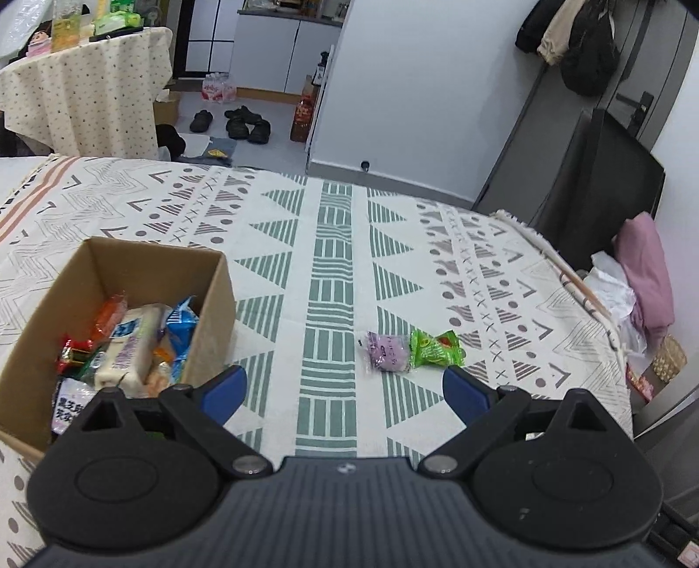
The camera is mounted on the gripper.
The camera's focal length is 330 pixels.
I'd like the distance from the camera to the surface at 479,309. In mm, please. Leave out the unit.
434
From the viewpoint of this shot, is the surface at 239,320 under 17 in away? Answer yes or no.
yes
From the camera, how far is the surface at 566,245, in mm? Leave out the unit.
583
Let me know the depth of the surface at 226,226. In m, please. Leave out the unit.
0.43
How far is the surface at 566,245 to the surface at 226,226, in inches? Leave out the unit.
26
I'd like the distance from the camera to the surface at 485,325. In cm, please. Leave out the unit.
41
